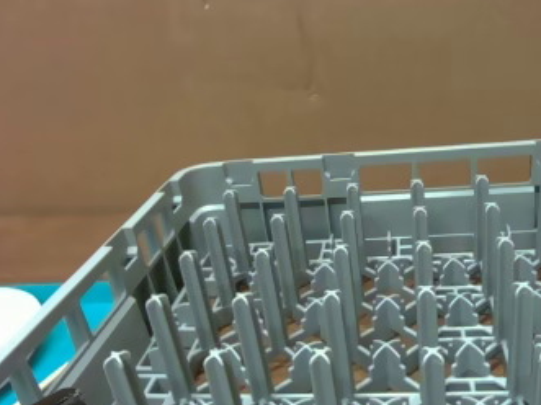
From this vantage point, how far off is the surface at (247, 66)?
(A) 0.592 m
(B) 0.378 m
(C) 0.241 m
A
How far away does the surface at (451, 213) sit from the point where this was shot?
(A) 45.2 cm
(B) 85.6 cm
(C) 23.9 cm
A
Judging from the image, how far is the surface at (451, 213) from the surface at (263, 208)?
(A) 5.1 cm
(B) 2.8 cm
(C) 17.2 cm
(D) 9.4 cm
C
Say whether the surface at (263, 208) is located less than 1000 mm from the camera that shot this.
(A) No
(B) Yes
B
